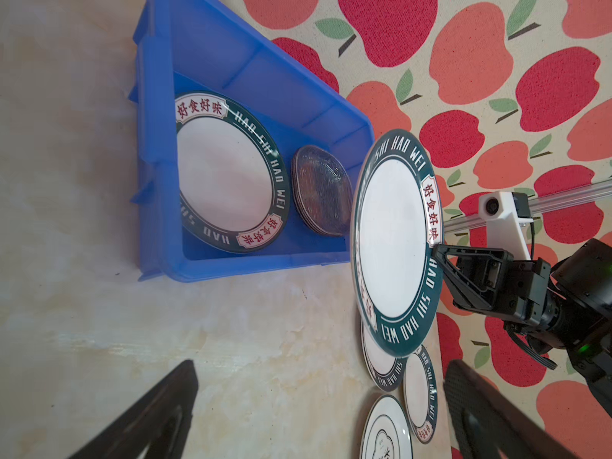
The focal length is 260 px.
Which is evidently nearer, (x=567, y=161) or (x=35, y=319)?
(x=35, y=319)

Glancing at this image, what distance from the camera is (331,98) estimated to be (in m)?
0.383

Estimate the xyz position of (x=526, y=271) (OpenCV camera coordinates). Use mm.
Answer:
(227, 40, 249)

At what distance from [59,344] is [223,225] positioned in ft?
0.497

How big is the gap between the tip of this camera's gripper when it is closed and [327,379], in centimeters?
32.6

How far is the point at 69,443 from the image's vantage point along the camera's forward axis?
18.9 cm

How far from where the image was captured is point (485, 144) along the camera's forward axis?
2.015 feet

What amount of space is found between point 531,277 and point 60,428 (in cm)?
40.4

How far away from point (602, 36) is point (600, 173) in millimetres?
401

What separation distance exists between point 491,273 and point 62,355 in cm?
38.7

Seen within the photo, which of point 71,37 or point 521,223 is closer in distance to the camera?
point 71,37

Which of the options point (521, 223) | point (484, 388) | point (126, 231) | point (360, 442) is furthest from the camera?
point (360, 442)

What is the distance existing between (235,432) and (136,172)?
261 mm

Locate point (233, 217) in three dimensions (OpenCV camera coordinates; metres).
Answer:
(-0.083, -0.013, 0.306)

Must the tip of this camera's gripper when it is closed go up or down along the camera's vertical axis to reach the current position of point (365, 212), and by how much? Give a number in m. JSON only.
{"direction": "up", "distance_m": 0.062}

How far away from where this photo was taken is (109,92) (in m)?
0.254

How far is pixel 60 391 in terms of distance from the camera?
0.191 metres

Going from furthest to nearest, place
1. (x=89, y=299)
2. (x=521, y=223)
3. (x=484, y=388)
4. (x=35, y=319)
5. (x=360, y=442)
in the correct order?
(x=360, y=442)
(x=521, y=223)
(x=89, y=299)
(x=35, y=319)
(x=484, y=388)

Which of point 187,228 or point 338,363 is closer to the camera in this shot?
point 187,228

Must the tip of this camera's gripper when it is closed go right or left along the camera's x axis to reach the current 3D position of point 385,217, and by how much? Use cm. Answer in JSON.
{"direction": "right", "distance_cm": 6.8}

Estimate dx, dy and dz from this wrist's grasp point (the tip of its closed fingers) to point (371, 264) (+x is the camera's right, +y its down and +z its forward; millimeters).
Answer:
(50, -22, 116)

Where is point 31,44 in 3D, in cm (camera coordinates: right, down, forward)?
(-22.2, -14.1, 22.1)

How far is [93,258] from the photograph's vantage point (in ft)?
0.720

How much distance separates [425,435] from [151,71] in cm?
71.5

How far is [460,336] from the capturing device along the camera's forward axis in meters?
0.773

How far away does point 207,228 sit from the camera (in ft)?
0.890

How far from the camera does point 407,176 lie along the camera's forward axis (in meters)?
0.248
